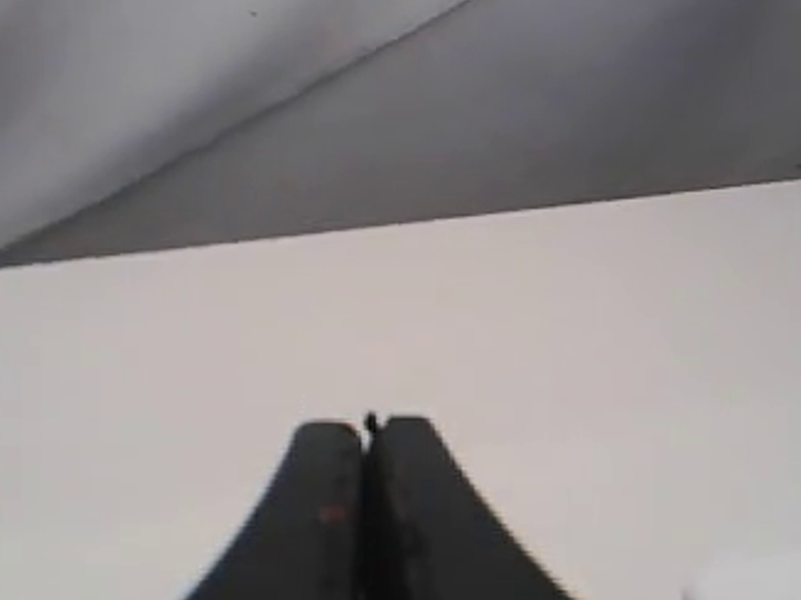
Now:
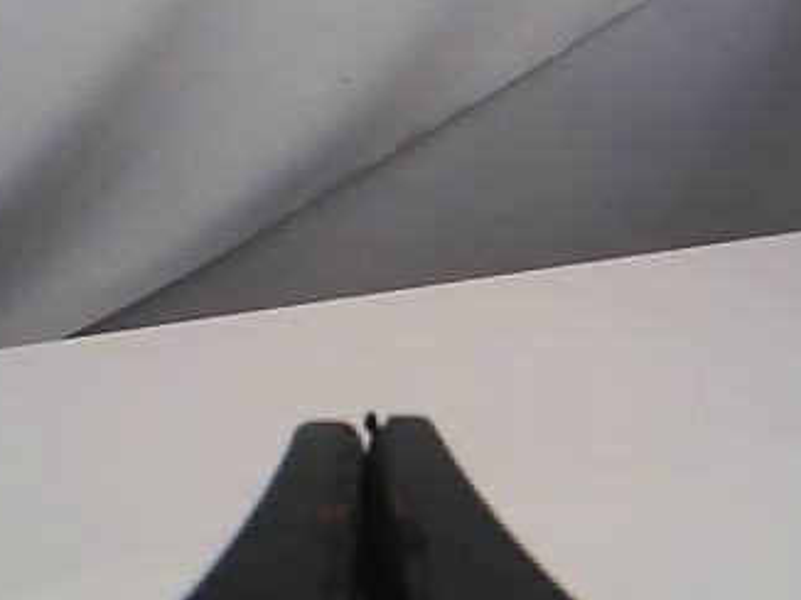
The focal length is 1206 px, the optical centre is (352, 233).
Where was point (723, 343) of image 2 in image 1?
[625, 302]
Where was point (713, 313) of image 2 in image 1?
[617, 271]
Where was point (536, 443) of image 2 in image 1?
[437, 401]
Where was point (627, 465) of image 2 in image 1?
[527, 426]
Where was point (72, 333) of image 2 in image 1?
out of view
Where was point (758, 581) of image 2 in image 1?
[652, 548]
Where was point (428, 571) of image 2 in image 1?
on the gripper
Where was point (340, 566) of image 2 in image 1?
on the gripper
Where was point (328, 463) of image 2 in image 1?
on the gripper
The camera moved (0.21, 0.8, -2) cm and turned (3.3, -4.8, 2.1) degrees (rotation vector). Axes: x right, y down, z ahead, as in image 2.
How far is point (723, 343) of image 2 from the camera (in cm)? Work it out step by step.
In image 1: (625, 302)
Lens distortion: small
Without the rotation = (625, 302) rotated by (-3.3, 4.8, -2.1) degrees = (739, 362)
Parallax in y = 362 − 343 = 19 px
Pixels from centre = 362 − 233 = 129 px
Depth = (focal length × move down − pixels from centre × move ahead) ÷ parallax = (1206 × 0.8 − 129 × (-2)) ÷ 19 = (964.8 − (-258)) ÷ 19 = 1222.8 ÷ 19 = 64.4 cm
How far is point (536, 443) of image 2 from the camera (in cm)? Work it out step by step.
In image 1: (437, 401)
Lens distortion: small
Without the rotation = (437, 401) rotated by (-3.3, 4.8, -2.1) degrees = (548, 469)
Parallax in y = 469 − 443 = 26 px
Pixels from centre = 469 − 233 = 236 px
Depth = (focal length × move down − pixels from centre × move ahead) ÷ parallax = (1206 × 0.8 − 236 × (-2)) ÷ 26 = (964.8 − (-472)) ÷ 26 = 1436.8 ÷ 26 = 55.3 cm
